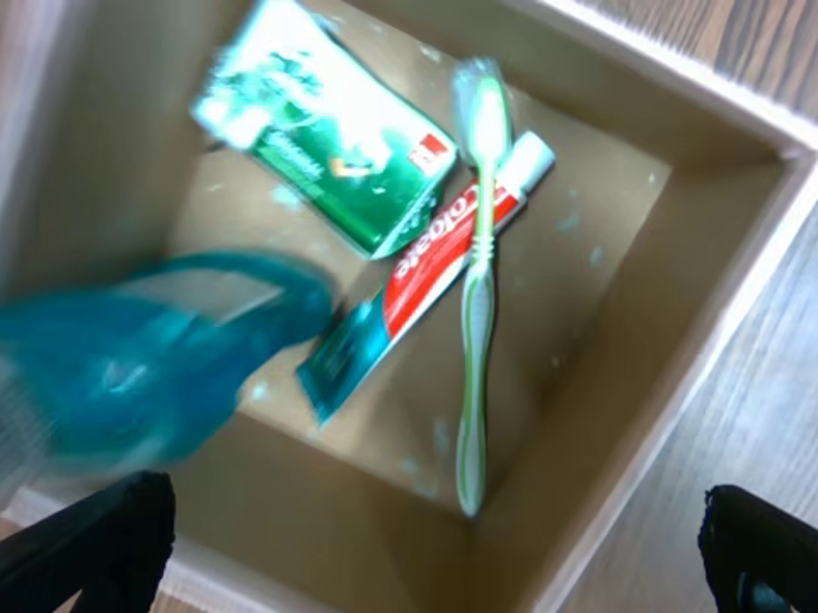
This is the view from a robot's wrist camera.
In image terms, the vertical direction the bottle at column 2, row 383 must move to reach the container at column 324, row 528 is down.
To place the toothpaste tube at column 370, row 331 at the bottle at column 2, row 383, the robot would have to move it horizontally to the left in the image.
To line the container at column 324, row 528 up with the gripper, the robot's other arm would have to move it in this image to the right.
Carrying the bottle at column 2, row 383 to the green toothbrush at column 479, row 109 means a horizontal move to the right in the frame.
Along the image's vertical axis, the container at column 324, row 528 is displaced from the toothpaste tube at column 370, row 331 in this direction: down.
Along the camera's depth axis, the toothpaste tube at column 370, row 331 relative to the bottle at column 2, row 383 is farther.
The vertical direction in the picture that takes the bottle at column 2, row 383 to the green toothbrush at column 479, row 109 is up.
